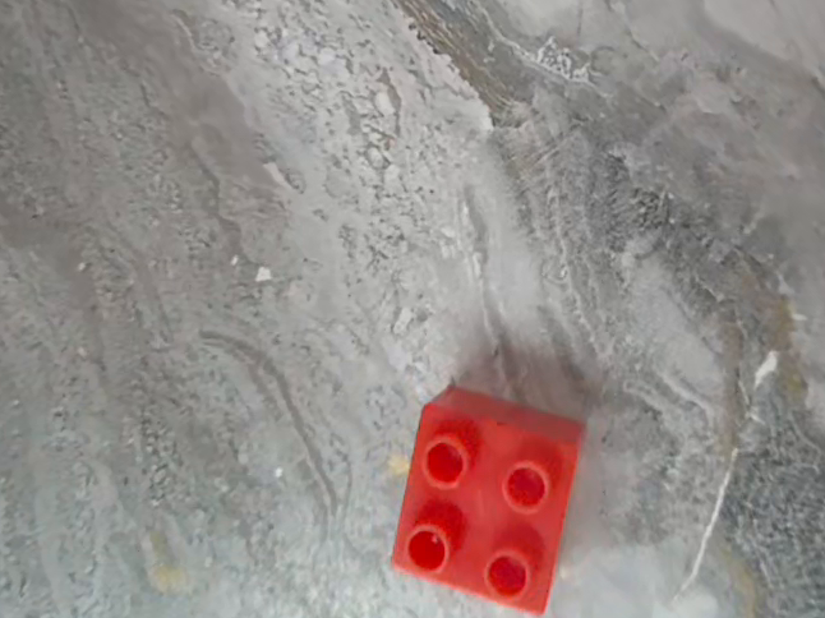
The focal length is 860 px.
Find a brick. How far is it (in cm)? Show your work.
Position in the image: (488, 499)
Edges: (408, 483), (565, 516)
Apparent span = sqrt((565 - 408)^2 + (516 - 483)^2) = 160 px
Actual span ≈ 3.1 cm
Distance = focal length * actual span / apparent span = 860 * 3.1 / 160 = 16.7 cm
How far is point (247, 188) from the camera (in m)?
0.19
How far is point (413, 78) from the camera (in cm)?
18.7
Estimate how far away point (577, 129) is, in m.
0.18
